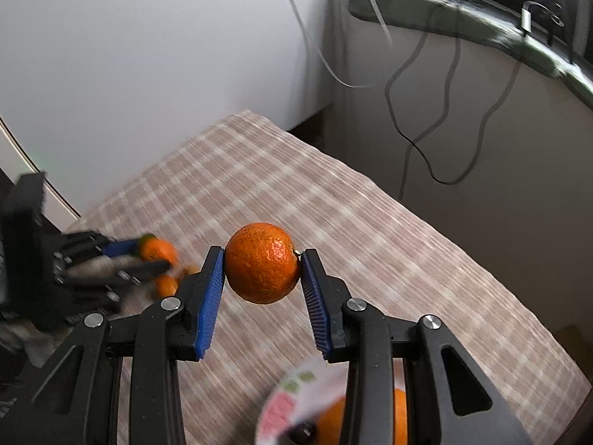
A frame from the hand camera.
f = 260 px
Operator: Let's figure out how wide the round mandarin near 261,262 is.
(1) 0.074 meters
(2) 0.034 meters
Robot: 2
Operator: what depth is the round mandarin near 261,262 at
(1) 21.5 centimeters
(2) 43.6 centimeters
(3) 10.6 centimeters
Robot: 3
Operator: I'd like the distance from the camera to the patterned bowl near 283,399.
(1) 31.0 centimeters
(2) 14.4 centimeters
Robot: 2
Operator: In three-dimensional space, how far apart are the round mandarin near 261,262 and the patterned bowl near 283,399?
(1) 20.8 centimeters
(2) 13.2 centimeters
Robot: 2
